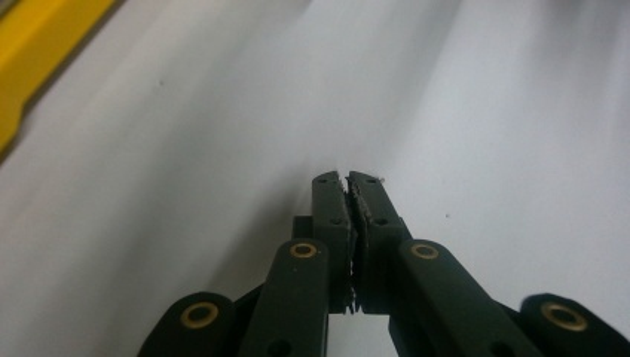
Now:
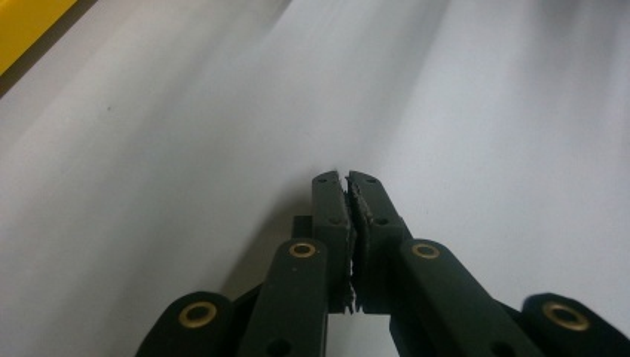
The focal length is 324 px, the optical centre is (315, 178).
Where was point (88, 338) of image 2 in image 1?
[155, 279]
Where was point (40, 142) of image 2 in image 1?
[102, 110]
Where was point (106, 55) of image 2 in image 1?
[154, 33]
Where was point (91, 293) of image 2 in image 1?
[155, 243]
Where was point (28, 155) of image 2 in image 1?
[93, 122]
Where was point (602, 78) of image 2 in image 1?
[602, 65]
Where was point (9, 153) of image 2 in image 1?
[76, 120]
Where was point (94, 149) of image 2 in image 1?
[149, 118]
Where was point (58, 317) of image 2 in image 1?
[129, 261]
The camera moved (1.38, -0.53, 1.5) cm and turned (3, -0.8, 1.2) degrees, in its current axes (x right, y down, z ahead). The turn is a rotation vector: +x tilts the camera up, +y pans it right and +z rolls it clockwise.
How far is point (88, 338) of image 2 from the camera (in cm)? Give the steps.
In image 1: (155, 279)
Lens distortion: small
Without the rotation = (155, 279) rotated by (-3, 0.8, -1.2) degrees = (160, 301)
Parallax in x = 160 − 88 = 72 px
Pixels from centre = 160 − 315 = -155 px
Depth = (focal length × move right − pixels from centre × move ahead) / parallax = (324 × 1.38 − (-155) × 1.5) / 72 = (447.12 − (-232.5)) / 72 = 679.62 / 72 = 9.4 cm
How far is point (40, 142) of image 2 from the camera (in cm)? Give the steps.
In image 1: (102, 110)
Lens distortion: small
Without the rotation = (102, 110) rotated by (-3, 0.8, -1.2) degrees = (109, 132)
Parallax in x = 109 − 40 = 69 px
Pixels from centre = 109 − 315 = -206 px
Depth = (focal length × move right − pixels from centre × move ahead) / parallax = (324 × 1.38 − (-206) × 1.5) / 69 = (447.12 − (-309)) / 69 = 756.12 / 69 = 11.0 cm
